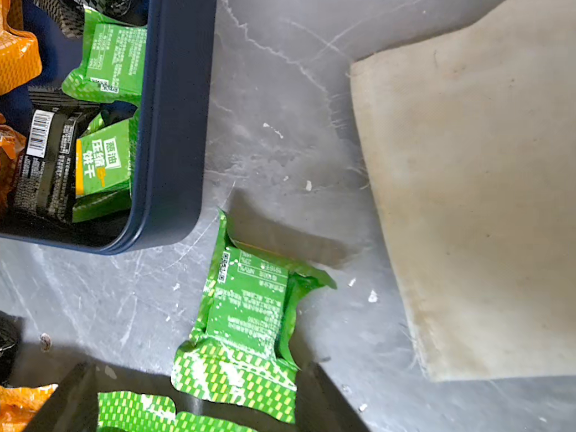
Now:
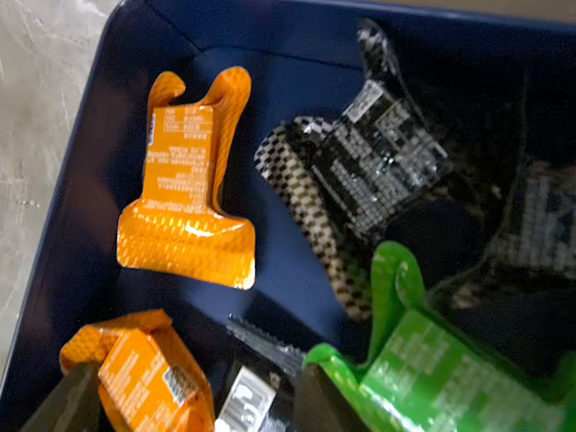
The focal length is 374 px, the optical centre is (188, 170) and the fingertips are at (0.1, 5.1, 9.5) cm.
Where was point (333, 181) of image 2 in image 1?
out of view
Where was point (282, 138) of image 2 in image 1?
out of view
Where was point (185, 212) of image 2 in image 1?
out of view
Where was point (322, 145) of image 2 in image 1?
out of view
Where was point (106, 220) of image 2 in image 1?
out of view
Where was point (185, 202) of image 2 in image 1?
out of view
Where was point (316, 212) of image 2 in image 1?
[59, 6]
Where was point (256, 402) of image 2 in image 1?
[44, 123]
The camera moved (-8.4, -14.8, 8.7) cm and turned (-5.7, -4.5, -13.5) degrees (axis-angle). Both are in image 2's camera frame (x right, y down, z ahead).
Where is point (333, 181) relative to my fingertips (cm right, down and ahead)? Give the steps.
In image 1: out of view, so can't triangulate
Estimated depth ≈ 13.5 cm
Right of the camera = (x − centre x) × depth / focal length = (333 − 188) × 13.5 / 374 = 5.2 cm
Down from the camera = (y − centre y) × depth / focal length = (181 − 170) × 13.5 / 374 = 0.4 cm
Offset = (right, down, depth) − fingertips = (5.2, 0.4, 13.5) − (0.1, 5.1, 9.5) = (5.1, -4.7, 4.0) cm
If I closed now, would that point be between the fingertips? no
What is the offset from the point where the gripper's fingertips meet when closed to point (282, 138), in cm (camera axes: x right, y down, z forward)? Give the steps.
In image 1: out of view, so can't triangulate
Estimated depth ≈ 14.9 cm
Right of the camera = (x − centre x) × depth / focal length = (282 − 188) × 14.9 / 374 = 3.7 cm
Down from the camera = (y − centre y) × depth / focal length = (138 − 170) × 14.9 / 374 = -1.3 cm
Offset = (right, down, depth) − fingertips = (3.7, -1.3, 14.9) − (0.1, 5.1, 9.5) = (3.6, -6.4, 5.4) cm
If I closed now, would that point be between the fingertips? no
